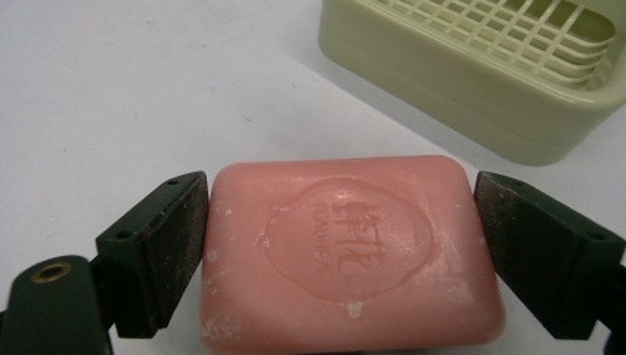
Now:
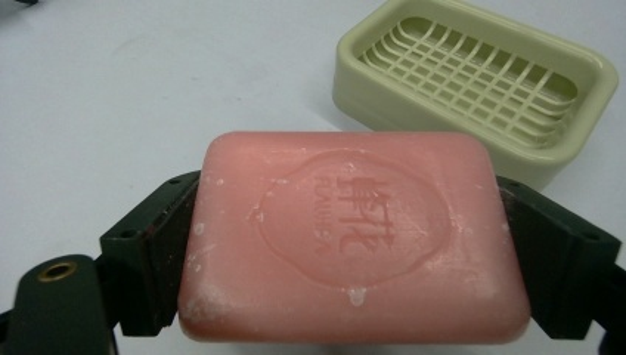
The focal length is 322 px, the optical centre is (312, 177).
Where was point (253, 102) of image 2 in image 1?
[222, 49]
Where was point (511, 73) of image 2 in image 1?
[531, 12]
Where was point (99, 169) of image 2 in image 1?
[24, 129]
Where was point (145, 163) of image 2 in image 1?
[85, 121]
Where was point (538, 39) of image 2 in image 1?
out of view
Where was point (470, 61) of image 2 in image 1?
out of view
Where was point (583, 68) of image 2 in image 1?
out of view
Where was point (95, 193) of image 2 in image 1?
[17, 158]
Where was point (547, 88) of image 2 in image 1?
[575, 28]
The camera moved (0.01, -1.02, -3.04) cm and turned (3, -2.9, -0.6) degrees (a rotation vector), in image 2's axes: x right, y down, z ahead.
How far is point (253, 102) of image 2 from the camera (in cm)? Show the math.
Match in image 1: (222, 49)
Lens distortion: small
Corrected for the turn = (222, 49) rotated by (-3, 2.9, 0.6) degrees = (242, 69)
Shift in y = 69 - 102 = -33 px
Pixels from centre = 69 - 177 = -108 px
Depth = (focal length · move down - pixels from centre · move ahead) / shift = (322 · (-1.02) - (-108) · (-3.04)) / (-33) = (-328.44 - 328.32) / (-33) = -656.76 / (-33) = 19.9 cm
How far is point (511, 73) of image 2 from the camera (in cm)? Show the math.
Match in image 1: (531, 12)
Lens distortion: small
Corrected for the turn = (531, 12) rotated by (-3, 2.9, 0.6) degrees = (551, 30)
Shift in y = 30 - 73 = -43 px
Pixels from centre = 30 - 177 = -147 px
Depth = (focal length · move down - pixels from centre · move ahead) / shift = (322 · (-1.02) - (-147) · (-3.04)) / (-43) = (-328.44 - 446.88) / (-43) = -775.32 / (-43) = 18.0 cm
